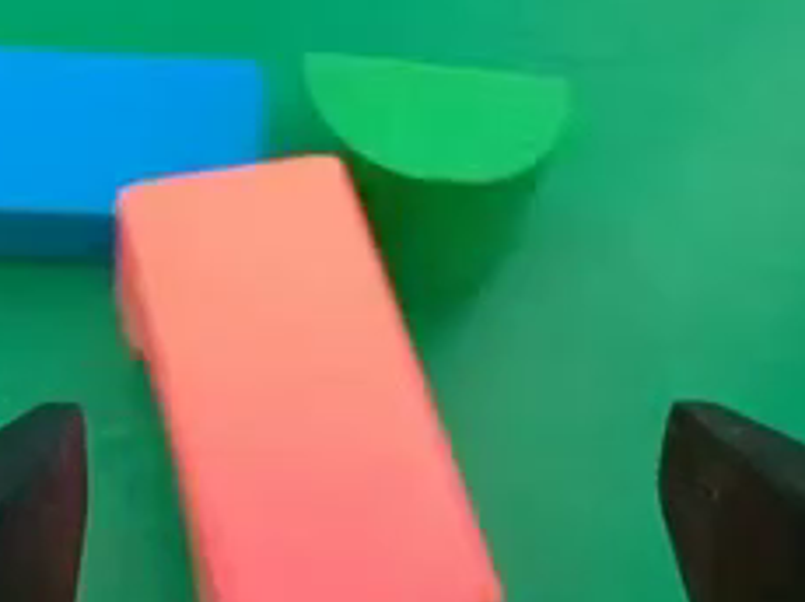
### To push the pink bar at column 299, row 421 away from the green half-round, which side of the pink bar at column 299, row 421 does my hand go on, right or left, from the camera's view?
right

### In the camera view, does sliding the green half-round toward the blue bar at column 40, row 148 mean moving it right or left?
left

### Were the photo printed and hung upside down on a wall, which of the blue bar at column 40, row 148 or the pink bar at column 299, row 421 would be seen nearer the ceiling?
the pink bar

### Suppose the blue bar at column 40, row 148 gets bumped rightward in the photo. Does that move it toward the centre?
yes

